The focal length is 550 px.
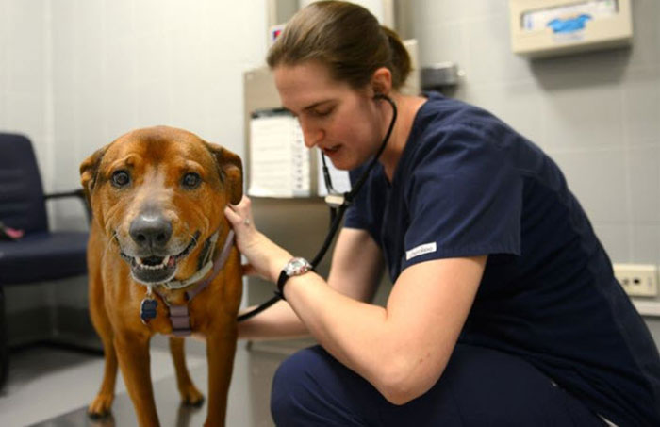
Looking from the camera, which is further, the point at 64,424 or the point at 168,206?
the point at 64,424

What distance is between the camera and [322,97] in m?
1.00

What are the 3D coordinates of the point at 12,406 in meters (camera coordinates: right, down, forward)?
(-1.05, 0.64, 1.82)

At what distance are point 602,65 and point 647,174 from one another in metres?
0.37

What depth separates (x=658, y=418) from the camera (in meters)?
0.98

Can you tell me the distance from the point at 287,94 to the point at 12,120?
2304mm

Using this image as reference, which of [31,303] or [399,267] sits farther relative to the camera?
[31,303]

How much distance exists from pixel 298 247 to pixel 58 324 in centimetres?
166

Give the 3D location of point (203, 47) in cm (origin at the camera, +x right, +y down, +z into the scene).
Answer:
(-51, -66, 219)

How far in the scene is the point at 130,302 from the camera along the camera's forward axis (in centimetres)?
101

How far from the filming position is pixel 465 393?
37.5 inches

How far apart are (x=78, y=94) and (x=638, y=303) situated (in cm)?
214

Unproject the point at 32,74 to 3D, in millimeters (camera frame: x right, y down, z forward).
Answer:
(-1461, -681, 2693)

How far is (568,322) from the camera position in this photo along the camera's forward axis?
3.30 ft

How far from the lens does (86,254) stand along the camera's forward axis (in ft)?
7.13

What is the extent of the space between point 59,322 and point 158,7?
5.61 ft

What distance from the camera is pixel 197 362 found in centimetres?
171

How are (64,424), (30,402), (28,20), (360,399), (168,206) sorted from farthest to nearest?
(28,20) > (30,402) > (64,424) > (360,399) > (168,206)

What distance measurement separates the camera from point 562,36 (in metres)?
1.68

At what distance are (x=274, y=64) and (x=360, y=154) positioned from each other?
24 centimetres

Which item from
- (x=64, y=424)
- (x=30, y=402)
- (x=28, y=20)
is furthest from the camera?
(x=28, y=20)

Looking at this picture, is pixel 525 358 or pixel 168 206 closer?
pixel 168 206

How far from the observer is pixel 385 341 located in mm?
858
